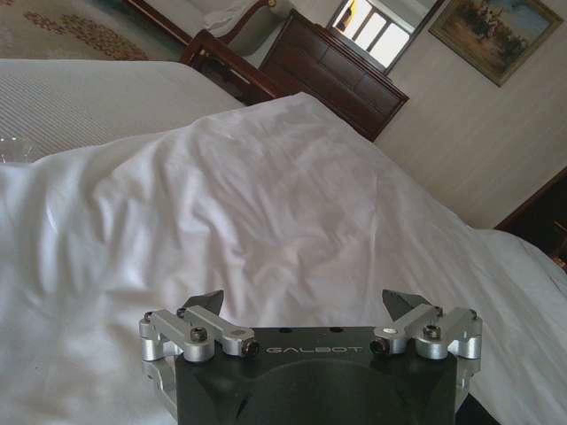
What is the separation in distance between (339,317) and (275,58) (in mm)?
2877

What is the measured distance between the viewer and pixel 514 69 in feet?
9.810

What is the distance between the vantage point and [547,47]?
2.887 metres

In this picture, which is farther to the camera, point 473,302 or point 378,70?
point 378,70

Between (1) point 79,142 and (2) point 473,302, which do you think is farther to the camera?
(2) point 473,302

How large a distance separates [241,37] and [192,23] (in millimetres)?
378

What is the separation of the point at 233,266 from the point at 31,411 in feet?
0.705

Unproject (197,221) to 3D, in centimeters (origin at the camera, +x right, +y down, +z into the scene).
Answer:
(-10.4, 0.5, 41.1)

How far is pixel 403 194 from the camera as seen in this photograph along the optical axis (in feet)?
3.719

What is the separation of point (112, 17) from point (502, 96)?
3.386m

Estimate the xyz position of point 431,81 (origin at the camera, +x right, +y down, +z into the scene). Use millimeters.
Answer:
(1318, -1234, 3152)

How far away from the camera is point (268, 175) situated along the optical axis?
1.992 feet

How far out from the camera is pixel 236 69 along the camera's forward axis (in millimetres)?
1519

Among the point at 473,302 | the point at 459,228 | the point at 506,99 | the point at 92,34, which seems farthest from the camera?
the point at 506,99

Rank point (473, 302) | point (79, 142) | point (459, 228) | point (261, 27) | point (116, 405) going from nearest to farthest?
point (116, 405) < point (79, 142) < point (473, 302) < point (459, 228) < point (261, 27)

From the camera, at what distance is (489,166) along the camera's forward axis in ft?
10.902

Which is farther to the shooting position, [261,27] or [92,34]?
[261,27]

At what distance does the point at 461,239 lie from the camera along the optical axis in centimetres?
117.0

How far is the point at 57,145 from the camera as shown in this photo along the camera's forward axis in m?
0.628

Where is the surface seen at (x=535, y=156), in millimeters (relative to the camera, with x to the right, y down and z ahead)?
(2313, -570, 3211)

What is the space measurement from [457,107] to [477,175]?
69.5cm

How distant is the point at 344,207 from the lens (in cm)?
73.1

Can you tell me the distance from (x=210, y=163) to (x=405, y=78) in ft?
10.358
